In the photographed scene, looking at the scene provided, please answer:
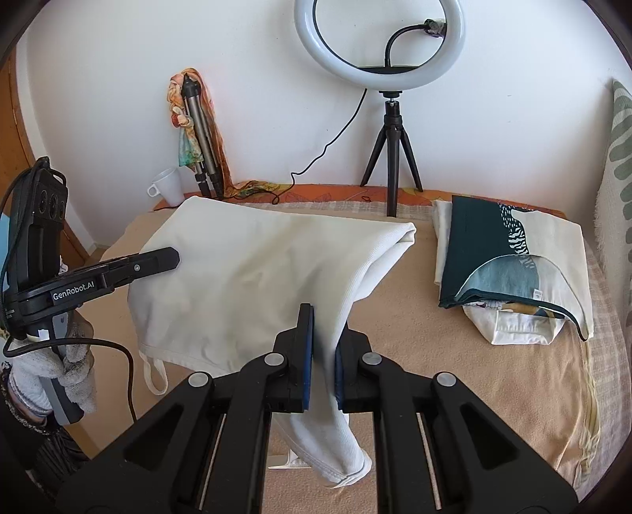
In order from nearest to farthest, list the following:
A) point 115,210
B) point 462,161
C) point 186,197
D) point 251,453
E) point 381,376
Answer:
1. point 251,453
2. point 381,376
3. point 462,161
4. point 186,197
5. point 115,210

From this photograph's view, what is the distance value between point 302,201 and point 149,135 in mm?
514

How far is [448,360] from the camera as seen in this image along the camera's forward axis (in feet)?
0.706

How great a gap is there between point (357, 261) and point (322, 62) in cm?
34.2

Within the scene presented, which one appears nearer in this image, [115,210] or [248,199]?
[248,199]

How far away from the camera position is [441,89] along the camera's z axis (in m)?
0.328

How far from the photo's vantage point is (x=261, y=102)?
42.7 centimetres

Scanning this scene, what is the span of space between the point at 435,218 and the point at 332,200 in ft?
0.697

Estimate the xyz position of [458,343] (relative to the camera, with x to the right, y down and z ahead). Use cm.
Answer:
(15.7, 10.5, 22.6)

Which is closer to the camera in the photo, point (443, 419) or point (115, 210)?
point (443, 419)

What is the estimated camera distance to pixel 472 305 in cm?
22.8

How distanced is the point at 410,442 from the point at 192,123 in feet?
1.897

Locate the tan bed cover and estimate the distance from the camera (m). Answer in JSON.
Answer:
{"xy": [454, 356], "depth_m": 0.218}

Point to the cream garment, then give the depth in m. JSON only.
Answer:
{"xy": [252, 276], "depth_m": 0.166}

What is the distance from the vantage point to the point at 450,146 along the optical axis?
0.397 m

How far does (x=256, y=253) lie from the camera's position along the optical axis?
0.178m

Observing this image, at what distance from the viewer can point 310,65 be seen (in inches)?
13.97

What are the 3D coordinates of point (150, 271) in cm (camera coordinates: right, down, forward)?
(-12.4, 1.6, 15.0)

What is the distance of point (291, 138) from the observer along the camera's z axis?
18.73 inches
